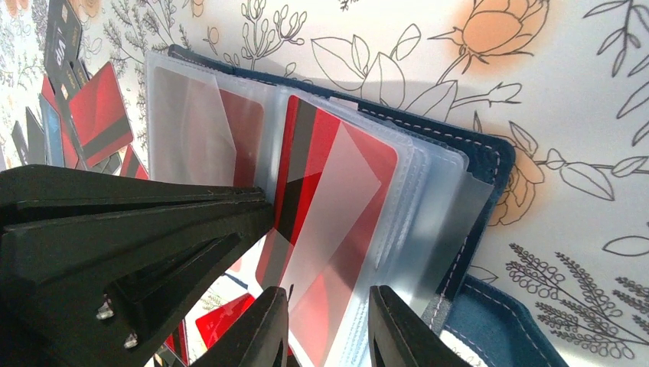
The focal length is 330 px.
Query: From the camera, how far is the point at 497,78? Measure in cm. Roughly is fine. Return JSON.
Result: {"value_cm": 8}
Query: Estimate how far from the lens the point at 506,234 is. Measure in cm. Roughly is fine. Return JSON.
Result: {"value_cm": 9}
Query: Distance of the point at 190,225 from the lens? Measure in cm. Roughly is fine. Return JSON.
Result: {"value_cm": 11}
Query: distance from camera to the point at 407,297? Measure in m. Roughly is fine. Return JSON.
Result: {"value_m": 0.10}
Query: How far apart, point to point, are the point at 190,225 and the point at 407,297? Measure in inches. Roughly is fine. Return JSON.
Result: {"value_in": 3}
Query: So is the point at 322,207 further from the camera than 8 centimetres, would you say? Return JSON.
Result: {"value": true}
